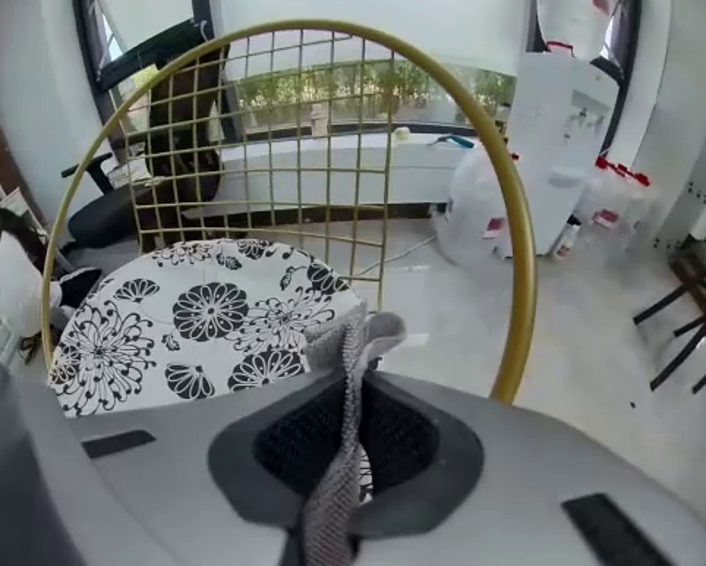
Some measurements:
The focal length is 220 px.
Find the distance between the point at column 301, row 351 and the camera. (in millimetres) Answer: I'd estimate 202 millimetres.
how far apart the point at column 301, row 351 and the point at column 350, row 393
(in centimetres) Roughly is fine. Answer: ~11 centimetres
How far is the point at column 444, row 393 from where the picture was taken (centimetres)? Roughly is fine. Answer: The point at column 444, row 393 sits about 8 centimetres away.
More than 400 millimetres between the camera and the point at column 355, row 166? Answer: yes
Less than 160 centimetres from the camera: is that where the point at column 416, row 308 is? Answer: yes
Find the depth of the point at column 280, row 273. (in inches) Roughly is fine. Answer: 10 inches.
